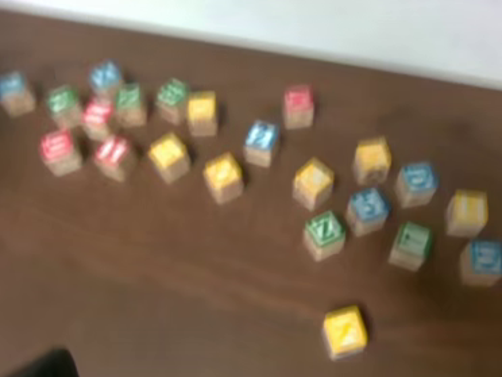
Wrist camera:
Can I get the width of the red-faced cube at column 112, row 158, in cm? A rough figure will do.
4 cm
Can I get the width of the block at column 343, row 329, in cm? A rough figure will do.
4 cm
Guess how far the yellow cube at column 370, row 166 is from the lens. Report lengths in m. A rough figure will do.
0.46 m
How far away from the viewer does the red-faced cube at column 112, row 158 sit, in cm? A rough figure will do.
47 cm
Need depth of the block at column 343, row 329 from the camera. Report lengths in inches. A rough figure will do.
15 in
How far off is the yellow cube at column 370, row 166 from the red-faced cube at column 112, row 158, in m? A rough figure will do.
0.28 m
